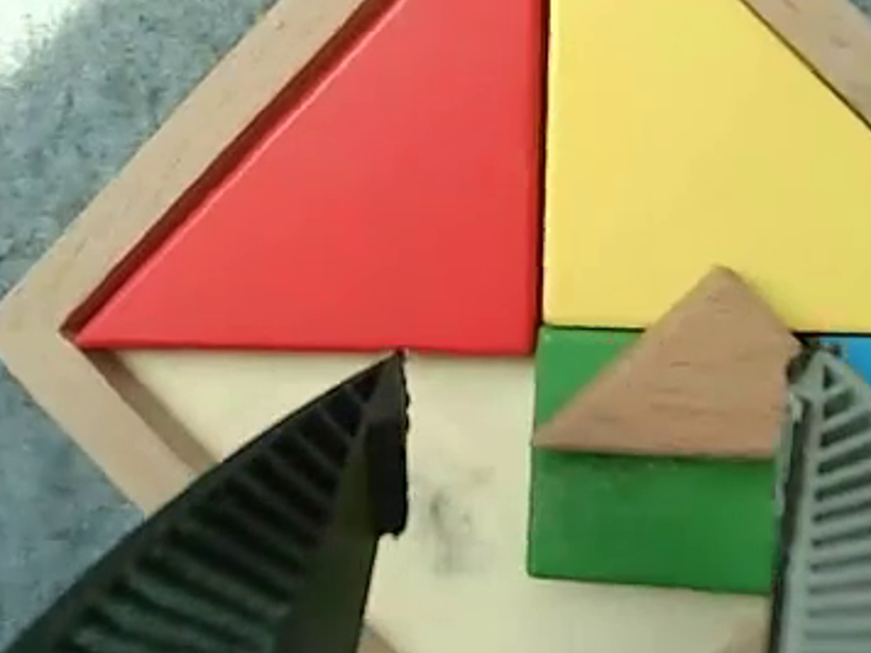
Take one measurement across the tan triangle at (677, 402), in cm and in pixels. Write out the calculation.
Real size ~ 1.9 cm
Edges: (628, 349), (728, 457)
Size in the image = sqrt((728 - 628)**2 + (457 - 349)**2) = 147 px
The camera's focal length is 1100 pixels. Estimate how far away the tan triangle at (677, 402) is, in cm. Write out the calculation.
Depth = focal length * real size / size in the image = 1100 * 1.9 / 147 = 14.2 cm
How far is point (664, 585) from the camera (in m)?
0.15
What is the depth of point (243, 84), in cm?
15.9
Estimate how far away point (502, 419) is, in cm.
16.2
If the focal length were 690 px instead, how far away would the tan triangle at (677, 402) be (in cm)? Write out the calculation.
Depth = focal length * real size / size in the image = 690 * 1.9 / 147 = 8.9 cm
